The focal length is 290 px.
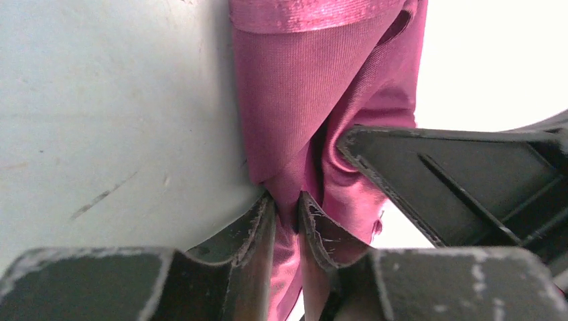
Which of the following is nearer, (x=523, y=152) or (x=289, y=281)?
(x=523, y=152)

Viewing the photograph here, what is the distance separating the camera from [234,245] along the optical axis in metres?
0.077

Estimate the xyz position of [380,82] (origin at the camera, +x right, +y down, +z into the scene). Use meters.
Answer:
(0.041, -0.035, 0.125)

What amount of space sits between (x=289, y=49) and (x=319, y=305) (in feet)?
0.220

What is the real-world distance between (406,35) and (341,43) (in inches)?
1.67

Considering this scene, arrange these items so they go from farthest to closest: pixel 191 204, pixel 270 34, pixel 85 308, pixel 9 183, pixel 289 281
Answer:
pixel 289 281 → pixel 191 204 → pixel 270 34 → pixel 9 183 → pixel 85 308

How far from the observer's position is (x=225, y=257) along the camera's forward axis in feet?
0.223

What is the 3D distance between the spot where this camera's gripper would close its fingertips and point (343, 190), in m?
0.032

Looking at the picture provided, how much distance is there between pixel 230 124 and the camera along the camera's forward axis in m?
0.103

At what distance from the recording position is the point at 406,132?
4.99 inches

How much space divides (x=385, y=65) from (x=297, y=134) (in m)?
0.050

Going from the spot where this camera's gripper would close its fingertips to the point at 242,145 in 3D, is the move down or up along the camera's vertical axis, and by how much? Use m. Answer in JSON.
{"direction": "up", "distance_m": 0.024}

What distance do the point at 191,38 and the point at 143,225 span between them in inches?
2.20

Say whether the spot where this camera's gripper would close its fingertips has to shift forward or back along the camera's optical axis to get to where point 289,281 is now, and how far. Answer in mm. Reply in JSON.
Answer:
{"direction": "forward", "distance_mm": 26}

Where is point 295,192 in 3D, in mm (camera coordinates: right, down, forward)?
(4, 14, 131)

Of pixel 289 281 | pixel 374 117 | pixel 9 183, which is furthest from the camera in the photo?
pixel 289 281

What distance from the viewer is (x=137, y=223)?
0.276 ft

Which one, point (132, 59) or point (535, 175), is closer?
point (132, 59)

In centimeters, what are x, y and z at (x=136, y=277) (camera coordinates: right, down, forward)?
(-1.7, 1.3, 3.2)

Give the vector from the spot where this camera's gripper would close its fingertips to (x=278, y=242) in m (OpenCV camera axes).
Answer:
(-0.002, 0.024, 0.001)

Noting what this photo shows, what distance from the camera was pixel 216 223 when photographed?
120 mm

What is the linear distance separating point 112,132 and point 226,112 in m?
0.039

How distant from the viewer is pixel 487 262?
0.109 ft

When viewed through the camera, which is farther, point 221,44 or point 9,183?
point 221,44

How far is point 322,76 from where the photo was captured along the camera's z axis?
0.302ft

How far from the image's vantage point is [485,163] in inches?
4.77
